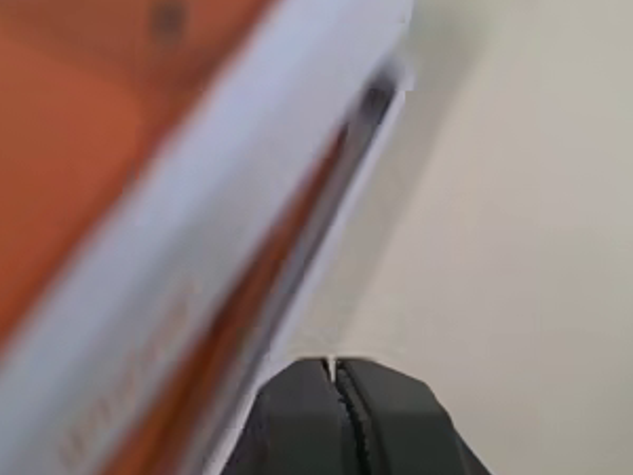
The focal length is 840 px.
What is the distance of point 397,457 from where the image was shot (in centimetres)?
6.9

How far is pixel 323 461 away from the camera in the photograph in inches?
2.71

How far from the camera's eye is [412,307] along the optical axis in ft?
0.553

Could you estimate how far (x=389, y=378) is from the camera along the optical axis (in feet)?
0.272

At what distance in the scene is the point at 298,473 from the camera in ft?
0.221
